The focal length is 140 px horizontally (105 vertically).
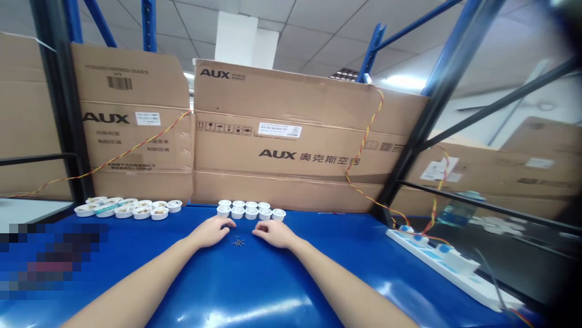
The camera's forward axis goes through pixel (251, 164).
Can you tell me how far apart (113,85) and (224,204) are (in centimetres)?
58.1

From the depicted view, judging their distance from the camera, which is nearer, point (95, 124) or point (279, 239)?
point (279, 239)

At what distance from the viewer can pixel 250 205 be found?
21.99 inches

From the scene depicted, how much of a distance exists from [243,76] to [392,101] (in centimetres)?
50.5

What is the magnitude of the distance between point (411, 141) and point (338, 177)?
1.033 ft

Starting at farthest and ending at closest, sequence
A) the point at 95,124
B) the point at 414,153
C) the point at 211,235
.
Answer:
the point at 414,153 → the point at 95,124 → the point at 211,235

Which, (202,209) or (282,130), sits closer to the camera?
(282,130)

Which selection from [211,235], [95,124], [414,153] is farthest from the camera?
[414,153]

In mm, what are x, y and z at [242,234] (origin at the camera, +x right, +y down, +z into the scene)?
(-27, 273, 423)

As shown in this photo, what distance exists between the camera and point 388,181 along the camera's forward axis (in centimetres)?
60.0

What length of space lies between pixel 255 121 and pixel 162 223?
1.779ft

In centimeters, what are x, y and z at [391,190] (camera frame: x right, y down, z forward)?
(58.8, 14.5, 60.3)

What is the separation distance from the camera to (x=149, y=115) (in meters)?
0.441

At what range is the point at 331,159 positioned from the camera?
0.531 m

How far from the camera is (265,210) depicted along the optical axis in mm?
524

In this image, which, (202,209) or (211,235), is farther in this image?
(202,209)

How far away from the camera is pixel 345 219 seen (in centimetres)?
59.8

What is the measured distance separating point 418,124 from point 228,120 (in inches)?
26.78

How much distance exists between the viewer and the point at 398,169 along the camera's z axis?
0.575 m

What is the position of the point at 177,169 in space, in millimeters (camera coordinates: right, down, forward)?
(-260, 22, 506)

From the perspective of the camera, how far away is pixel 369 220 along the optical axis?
599mm

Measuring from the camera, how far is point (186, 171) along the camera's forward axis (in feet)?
1.684

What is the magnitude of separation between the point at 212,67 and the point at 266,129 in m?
0.277
